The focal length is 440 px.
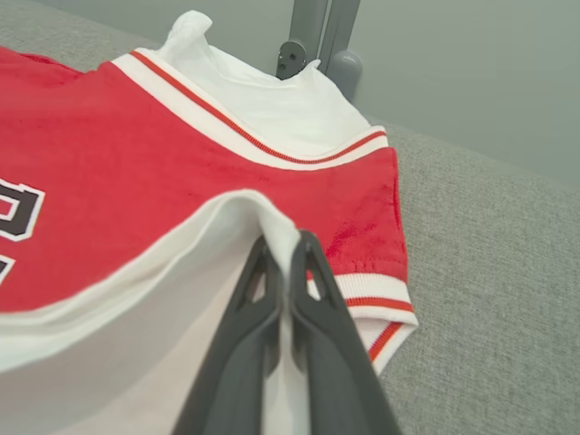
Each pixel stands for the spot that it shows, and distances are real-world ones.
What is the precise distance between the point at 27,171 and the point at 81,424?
0.369ft

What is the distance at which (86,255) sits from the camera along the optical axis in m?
0.16

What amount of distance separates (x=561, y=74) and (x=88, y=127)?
0.47 meters

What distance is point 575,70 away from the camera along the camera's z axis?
45.1 centimetres

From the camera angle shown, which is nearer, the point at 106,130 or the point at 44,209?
the point at 44,209

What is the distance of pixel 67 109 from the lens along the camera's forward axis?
0.667ft

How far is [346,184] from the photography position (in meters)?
0.20

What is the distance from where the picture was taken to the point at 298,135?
0.23 meters

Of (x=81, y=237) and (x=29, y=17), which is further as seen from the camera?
(x=29, y=17)

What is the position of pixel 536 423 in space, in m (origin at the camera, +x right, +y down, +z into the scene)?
(0.088, 0.074, 0.160)

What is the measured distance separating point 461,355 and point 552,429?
38mm

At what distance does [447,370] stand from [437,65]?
1.383 feet

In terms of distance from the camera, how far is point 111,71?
0.22 m

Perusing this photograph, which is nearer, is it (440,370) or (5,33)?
(440,370)

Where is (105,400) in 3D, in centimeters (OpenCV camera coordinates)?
(-5.3, 5.2, 12.3)

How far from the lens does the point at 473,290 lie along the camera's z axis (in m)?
0.19

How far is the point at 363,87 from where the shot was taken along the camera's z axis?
55.6 centimetres

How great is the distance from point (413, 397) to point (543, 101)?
447 millimetres

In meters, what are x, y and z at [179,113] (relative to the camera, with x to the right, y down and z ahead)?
(-0.056, -0.052, 0.216)

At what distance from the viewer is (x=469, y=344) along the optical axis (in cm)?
17.4

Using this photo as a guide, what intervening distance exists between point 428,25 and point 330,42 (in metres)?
0.11

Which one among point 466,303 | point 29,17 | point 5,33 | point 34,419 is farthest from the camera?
point 29,17

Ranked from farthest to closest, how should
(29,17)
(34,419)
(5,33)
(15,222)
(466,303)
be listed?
(29,17) > (5,33) > (466,303) > (15,222) > (34,419)
